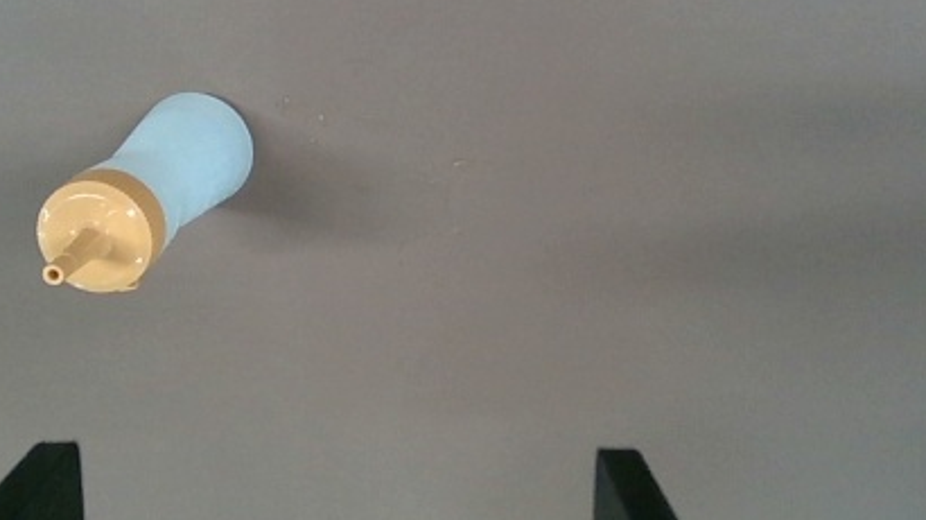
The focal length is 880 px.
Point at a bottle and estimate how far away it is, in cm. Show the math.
Location: (184, 161)
Edges: (107, 160), (175, 233)
Span in the image = √((175 - 107)² + (233 - 160)²) = 100 px
Actual span ≈ 4.7 cm
Distance = focal length × actual span / span in the image = 880 × 4.7 / 100 = 41.4 cm
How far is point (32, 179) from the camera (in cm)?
55.3
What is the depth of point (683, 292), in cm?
54.1
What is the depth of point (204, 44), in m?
0.523
